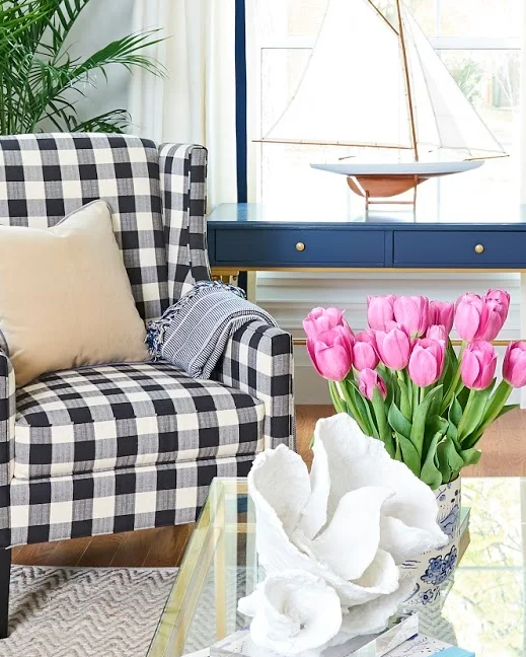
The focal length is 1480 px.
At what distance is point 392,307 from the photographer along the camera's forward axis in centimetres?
228

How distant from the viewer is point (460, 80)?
548cm

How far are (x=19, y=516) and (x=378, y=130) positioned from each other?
2.15 metres

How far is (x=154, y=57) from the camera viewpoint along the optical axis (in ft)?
17.5

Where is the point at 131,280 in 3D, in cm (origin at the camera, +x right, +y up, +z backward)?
(-33, 12, -385)

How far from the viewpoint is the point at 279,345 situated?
10.9 feet

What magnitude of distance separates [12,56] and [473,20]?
1.70 m

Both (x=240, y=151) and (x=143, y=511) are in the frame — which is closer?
(x=143, y=511)

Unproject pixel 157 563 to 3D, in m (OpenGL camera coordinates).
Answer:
(-0.26, -0.58, -3.71)

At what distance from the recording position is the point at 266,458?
1.87 metres

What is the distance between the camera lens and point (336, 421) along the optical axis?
192 centimetres

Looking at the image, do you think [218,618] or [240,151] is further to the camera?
[240,151]

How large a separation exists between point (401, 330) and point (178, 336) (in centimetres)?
153

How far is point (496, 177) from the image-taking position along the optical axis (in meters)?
5.49

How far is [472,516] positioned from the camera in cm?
254

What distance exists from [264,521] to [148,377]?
1.66 metres

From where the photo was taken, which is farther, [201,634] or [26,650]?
[26,650]

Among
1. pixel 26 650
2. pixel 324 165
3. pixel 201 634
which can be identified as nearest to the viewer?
pixel 201 634

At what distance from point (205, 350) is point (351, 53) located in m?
1.67

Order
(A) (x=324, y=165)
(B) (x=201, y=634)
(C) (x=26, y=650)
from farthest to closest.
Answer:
1. (A) (x=324, y=165)
2. (C) (x=26, y=650)
3. (B) (x=201, y=634)

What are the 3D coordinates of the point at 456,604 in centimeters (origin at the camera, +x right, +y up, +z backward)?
(28, -40, -214)

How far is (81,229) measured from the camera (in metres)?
3.60

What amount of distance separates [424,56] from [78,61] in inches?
53.1
